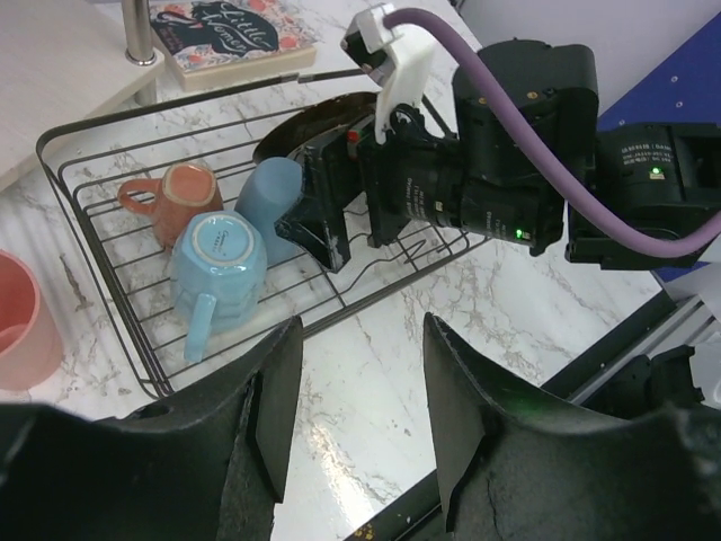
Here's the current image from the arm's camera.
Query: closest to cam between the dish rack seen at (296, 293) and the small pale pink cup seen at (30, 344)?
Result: The nearer one is the small pale pink cup.
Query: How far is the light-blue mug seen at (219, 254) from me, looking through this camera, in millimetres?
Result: Its depth is about 343 millimetres.
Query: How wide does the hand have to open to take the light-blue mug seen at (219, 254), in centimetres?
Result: My estimate is 7.2 centimetres.
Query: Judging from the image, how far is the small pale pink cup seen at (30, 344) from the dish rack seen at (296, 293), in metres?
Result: Just about 0.249 metres.
